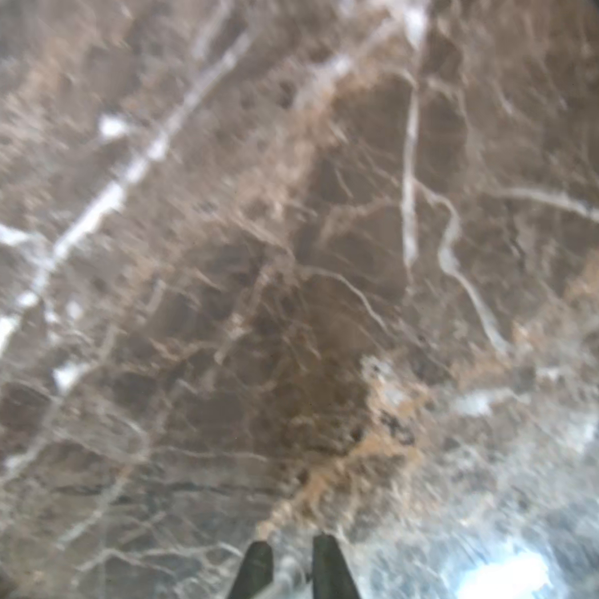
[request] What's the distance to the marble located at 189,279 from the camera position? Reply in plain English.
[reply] Around 114 millimetres.
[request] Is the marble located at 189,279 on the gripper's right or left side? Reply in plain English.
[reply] left
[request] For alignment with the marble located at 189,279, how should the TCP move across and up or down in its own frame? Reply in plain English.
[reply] It's 32 millimetres left and 52 millimetres up in the gripper's frame.
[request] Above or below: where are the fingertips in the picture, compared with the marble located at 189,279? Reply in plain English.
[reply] The fingertips appear below the marble located at 189,279 in the picture.
